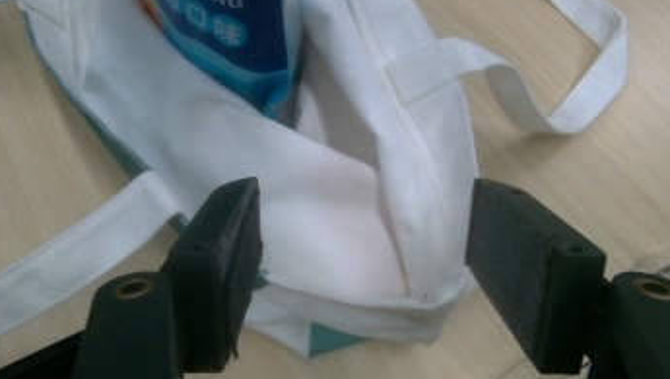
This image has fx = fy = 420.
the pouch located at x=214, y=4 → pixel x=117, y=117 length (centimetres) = 11.2
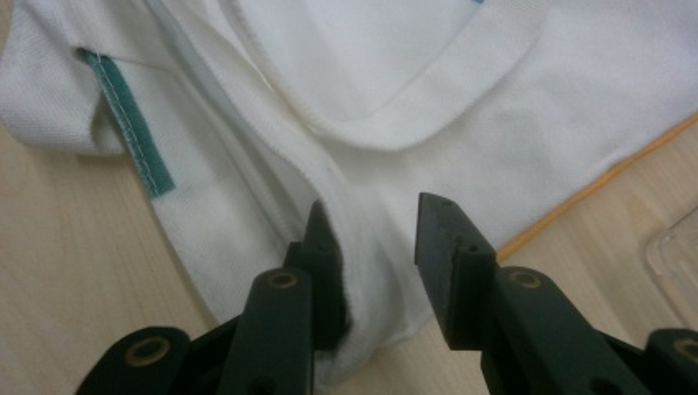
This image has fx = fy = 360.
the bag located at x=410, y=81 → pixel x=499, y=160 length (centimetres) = 4.2
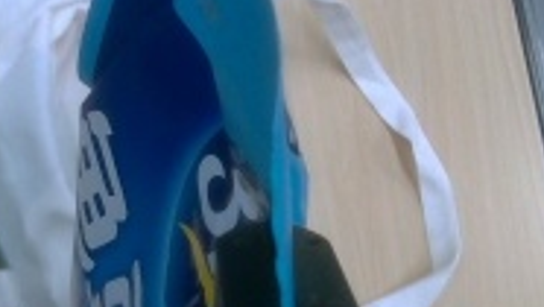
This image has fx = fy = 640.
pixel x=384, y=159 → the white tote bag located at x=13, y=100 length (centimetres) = 26.8
